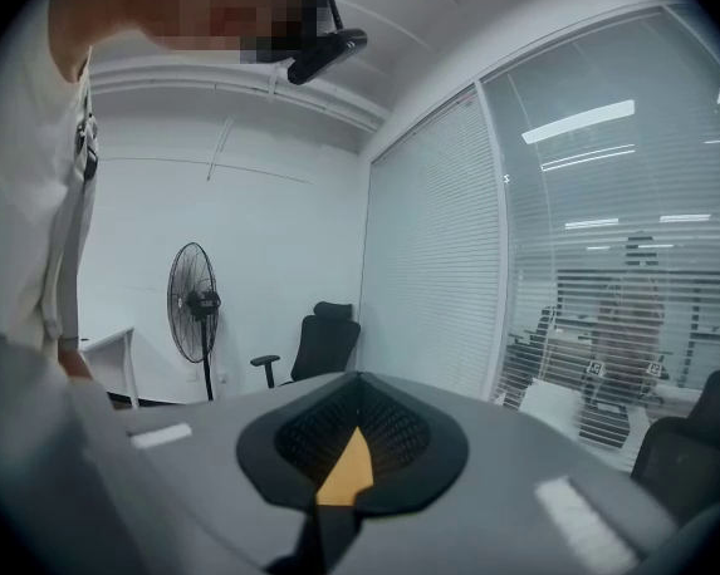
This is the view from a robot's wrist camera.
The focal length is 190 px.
camera depth of the standing fan: 39.4in
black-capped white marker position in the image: not in frame
